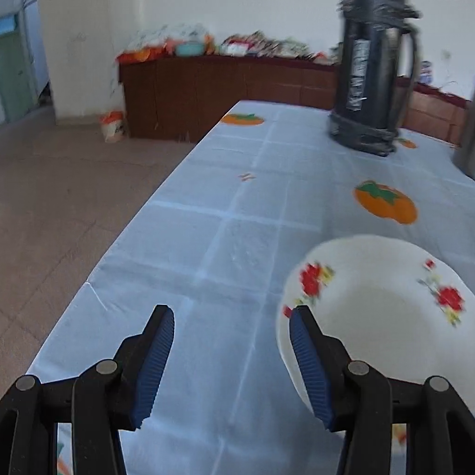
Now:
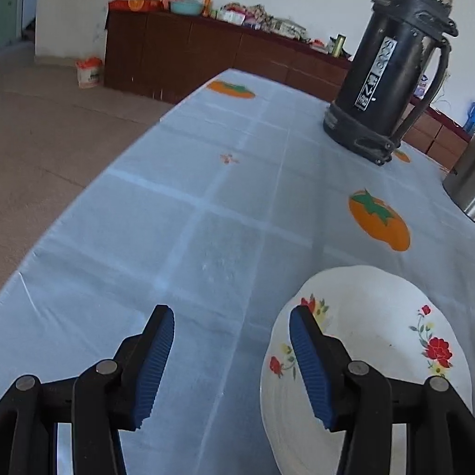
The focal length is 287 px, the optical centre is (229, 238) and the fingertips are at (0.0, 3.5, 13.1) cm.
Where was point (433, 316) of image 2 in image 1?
[437, 268]
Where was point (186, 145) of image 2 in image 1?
[209, 173]
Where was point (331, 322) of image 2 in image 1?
[339, 282]
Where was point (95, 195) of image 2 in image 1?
[139, 221]
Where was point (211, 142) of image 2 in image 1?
[230, 166]
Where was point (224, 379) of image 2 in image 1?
[254, 336]
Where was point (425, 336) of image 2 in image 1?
[435, 287]
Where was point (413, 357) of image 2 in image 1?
[424, 306]
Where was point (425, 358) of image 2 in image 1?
[437, 306]
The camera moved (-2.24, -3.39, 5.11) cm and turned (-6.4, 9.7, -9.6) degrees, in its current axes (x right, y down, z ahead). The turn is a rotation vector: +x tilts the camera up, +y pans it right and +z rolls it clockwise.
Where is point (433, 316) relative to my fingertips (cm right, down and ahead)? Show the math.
Match in image 1: (437, 268)
Lens distortion: too large to triangulate
Depth ≈ 18.1 cm
Right of the camera ≈ 16.3 cm
Down from the camera ≈ 6.3 cm
Offset = (right, down, depth) − fingertips = (16.3, 6.3, 18.1) − (0.0, 3.5, 13.1) = (16.3, 2.8, 5.0) cm
Between the fingers? no
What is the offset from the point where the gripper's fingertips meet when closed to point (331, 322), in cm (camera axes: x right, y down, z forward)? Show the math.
Match in image 1: (339, 282)
Lens distortion: large, but it mostly cancels out here
With the camera's turn undone = (339, 282) rotated by (6.4, -9.7, 9.6) degrees = (280, 261)
Disparity in y = 261 − 322 = -61 px
Pixels from centre = 261 − 238 = 23 px
Depth = (focal length × move down − pixels from centre × move ahead) ÷ disparity = (287 × (-3.39) − 23 × 5.11) ÷ (-61) = (-972.93 − 117.53) ÷ (-61) = -1090.46 ÷ (-61) = 17.9 cm
Right of the camera ≈ 6.8 cm
Down from the camera ≈ 5.7 cm
Offset = (right, down, depth) − fingertips = (6.8, 5.7, 17.9) − (0.0, 3.5, 13.1) = (6.8, 2.2, 4.8) cm
Between the fingers? no
